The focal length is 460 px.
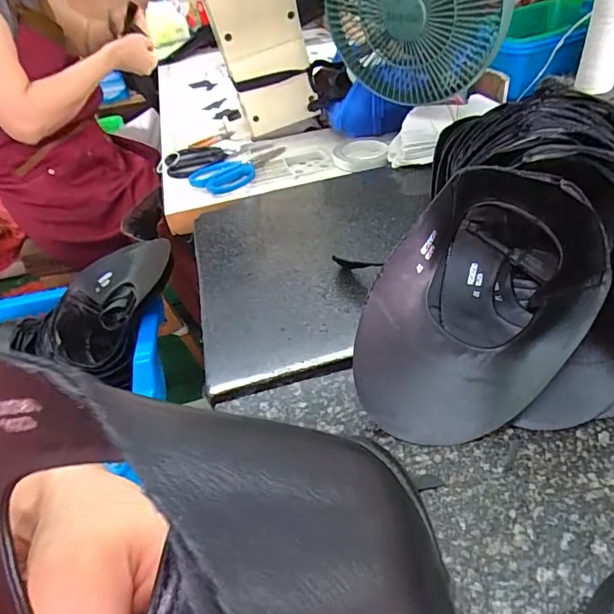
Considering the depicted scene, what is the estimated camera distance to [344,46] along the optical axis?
692mm

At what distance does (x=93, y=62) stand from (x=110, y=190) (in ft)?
0.904

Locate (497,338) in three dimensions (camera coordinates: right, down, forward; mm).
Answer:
(157, 26, 366)

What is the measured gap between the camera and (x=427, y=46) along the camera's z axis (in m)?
0.621

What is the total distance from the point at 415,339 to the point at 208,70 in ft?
4.135

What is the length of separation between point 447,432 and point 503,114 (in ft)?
1.189

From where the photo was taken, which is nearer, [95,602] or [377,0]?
[95,602]

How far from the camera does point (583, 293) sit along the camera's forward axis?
33.8 cm

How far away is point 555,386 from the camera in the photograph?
336 millimetres

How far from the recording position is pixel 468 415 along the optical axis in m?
0.332

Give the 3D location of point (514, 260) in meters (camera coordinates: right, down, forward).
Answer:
(0.194, -0.042, 0.417)

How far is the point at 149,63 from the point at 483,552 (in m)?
1.247

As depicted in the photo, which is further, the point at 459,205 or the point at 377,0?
the point at 377,0

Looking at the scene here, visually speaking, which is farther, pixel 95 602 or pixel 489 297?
pixel 489 297

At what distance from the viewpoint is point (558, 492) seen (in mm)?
287

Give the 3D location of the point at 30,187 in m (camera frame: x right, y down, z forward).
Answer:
(-0.614, -0.264, 1.098)

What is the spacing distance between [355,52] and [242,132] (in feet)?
1.048

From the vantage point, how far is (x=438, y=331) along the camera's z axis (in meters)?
0.358

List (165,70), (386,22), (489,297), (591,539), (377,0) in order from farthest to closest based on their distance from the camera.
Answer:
(165,70)
(377,0)
(386,22)
(489,297)
(591,539)

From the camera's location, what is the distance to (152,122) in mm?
1499

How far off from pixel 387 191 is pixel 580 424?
1.375ft

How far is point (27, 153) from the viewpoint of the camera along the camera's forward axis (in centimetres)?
107.7

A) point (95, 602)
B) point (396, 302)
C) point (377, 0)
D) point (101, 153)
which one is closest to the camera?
point (95, 602)
